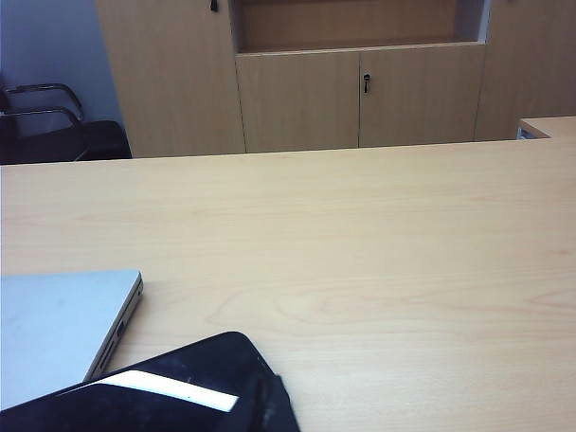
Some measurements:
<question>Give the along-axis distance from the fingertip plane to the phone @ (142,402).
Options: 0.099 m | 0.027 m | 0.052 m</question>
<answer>0.099 m</answer>
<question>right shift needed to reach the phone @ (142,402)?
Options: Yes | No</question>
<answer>No</answer>
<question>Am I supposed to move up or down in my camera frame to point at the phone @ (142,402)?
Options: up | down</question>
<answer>down</answer>
